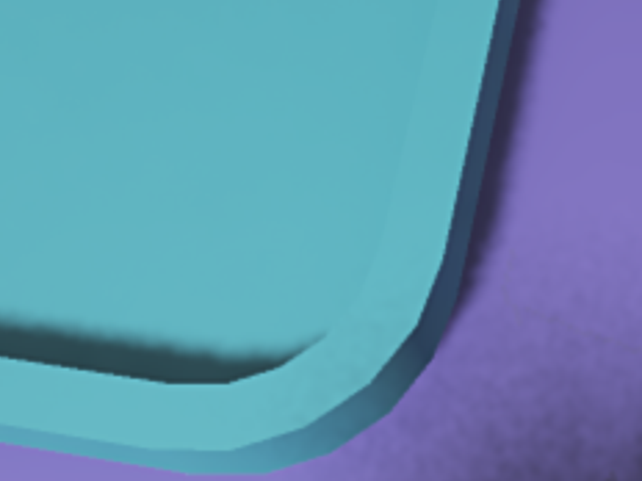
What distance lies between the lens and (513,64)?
0.449ft

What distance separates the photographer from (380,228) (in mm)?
130

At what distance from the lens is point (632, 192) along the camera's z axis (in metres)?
0.13

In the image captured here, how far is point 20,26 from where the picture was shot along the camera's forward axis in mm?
149

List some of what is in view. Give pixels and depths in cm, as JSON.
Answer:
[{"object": "tray", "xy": [78, 109], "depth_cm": 14.3}]

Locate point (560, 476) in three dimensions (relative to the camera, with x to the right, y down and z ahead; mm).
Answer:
(22, 22, 119)

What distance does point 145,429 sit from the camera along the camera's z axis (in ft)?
0.39

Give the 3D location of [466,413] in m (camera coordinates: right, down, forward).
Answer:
(0.014, 0.017, 0.123)

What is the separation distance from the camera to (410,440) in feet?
0.41

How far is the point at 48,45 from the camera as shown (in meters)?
0.15

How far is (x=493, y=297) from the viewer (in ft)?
0.42
